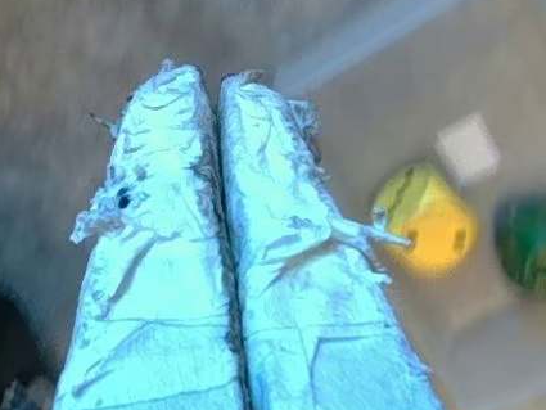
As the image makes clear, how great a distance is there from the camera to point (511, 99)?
55.2 cm

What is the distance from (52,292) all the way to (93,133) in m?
0.125

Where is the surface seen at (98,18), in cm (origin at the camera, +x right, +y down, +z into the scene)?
(-10.8, -11.5, 49.8)

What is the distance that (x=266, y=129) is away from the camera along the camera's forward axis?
12.0 cm

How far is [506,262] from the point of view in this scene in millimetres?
576

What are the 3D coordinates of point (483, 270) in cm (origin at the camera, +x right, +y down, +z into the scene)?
(14.2, 4.4, 61.0)

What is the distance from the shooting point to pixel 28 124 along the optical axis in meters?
0.522

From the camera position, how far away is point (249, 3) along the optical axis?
1.660ft

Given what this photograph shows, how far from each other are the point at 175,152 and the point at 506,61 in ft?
1.513

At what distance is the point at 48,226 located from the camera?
55.6 cm

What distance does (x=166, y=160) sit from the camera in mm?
112

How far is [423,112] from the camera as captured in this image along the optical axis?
21.58 inches

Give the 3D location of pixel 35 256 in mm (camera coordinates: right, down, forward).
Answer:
(-165, 36, 565)

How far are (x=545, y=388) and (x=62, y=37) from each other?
1.230 feet

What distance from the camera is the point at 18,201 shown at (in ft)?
1.790
